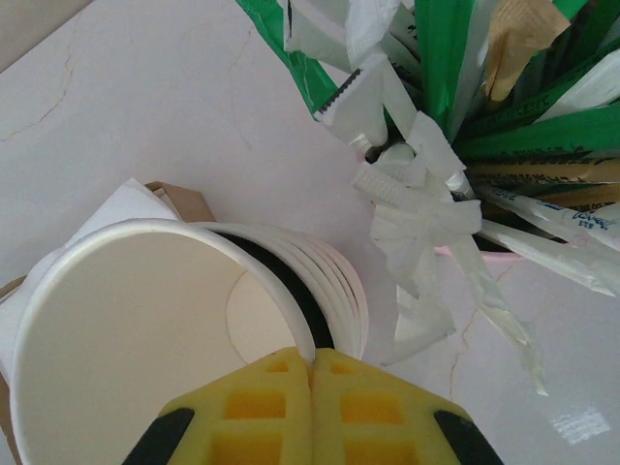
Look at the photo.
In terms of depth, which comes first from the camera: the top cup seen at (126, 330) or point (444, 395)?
The top cup seen at (126, 330)
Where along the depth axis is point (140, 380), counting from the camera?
13.6 cm
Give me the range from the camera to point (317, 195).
30.2 cm
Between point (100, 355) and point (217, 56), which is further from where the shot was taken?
Point (217, 56)
